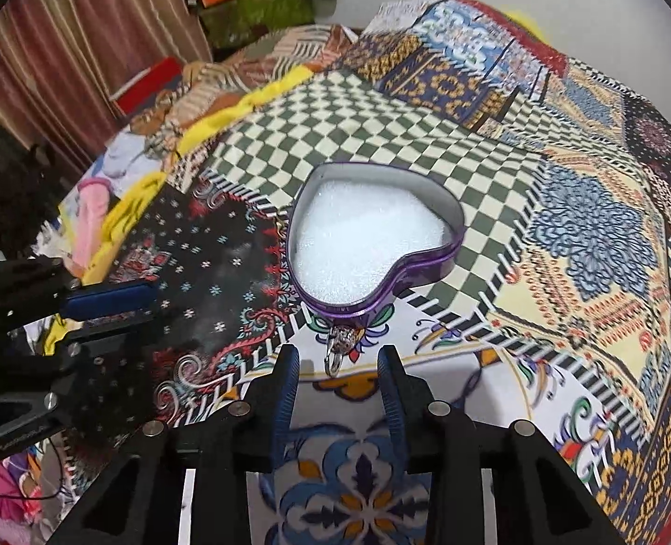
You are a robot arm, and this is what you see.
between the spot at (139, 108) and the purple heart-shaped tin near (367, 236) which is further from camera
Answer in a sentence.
Of the spot at (139, 108) and the purple heart-shaped tin near (367, 236), the one farther from the camera is the spot at (139, 108).
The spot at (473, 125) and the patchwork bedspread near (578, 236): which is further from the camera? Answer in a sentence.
Comparing the patchwork bedspread near (578, 236) and the spot at (473, 125), the more distant object is the spot at (473, 125).
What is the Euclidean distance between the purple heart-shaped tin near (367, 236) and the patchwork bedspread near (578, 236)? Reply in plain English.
Straight-line distance, the purple heart-shaped tin near (367, 236) to the patchwork bedspread near (578, 236): 6.1 in.
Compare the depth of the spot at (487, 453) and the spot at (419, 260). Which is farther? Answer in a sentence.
Of the spot at (487, 453) and the spot at (419, 260), the camera is farther from the spot at (419, 260).
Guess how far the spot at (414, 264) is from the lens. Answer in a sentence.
The camera is separated from the spot at (414, 264) by 5.4 in.
